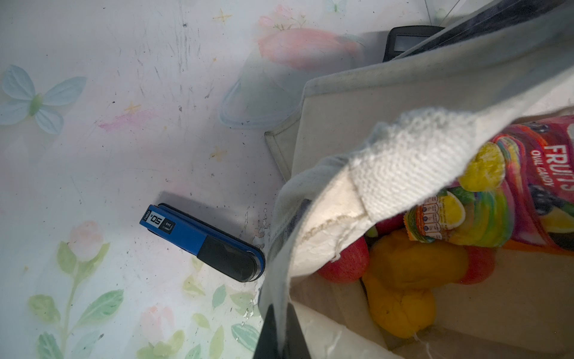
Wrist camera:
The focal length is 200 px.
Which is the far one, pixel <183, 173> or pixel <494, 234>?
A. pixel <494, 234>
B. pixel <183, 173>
B
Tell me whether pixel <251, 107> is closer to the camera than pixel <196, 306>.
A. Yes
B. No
B
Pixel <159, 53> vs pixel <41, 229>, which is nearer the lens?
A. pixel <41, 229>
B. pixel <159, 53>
A
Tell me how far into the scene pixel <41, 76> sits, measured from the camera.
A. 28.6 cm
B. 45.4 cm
A
